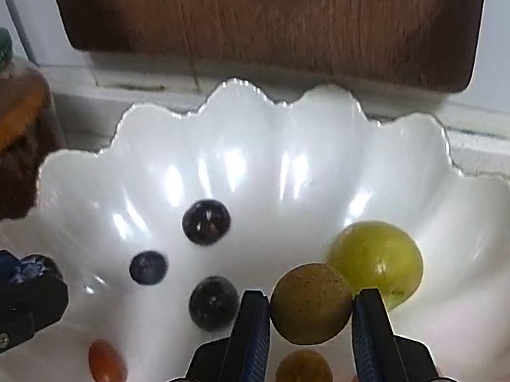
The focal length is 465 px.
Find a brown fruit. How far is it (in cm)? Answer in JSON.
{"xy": [311, 303], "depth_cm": 11.4}
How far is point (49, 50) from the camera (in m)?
0.348
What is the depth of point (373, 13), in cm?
21.2
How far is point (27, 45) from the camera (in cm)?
35.1
